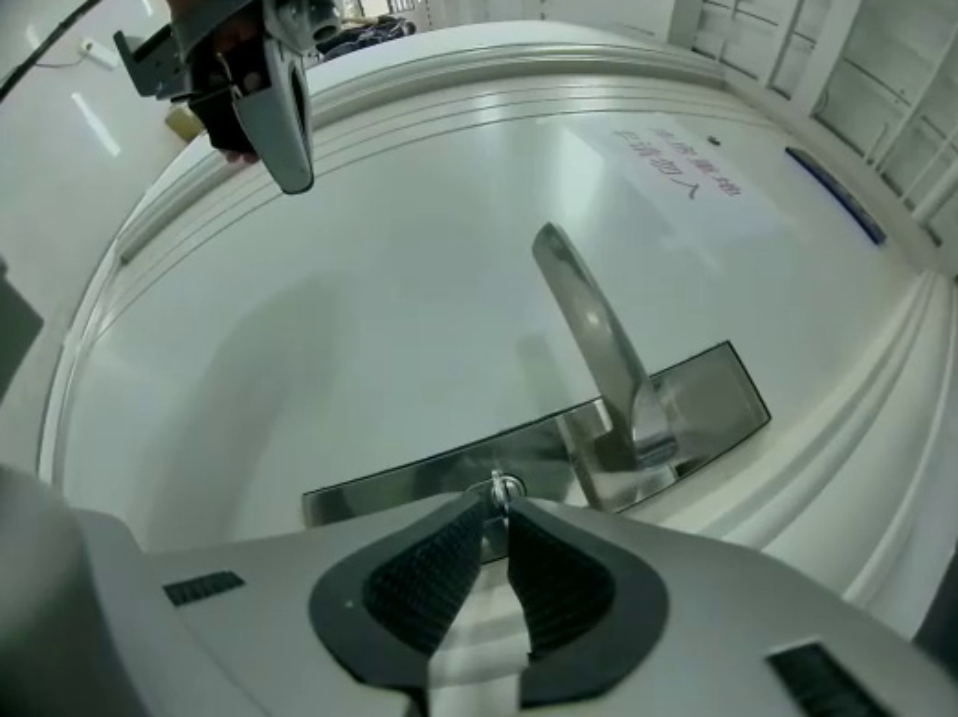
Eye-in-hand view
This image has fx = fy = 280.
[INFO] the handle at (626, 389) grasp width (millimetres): 22
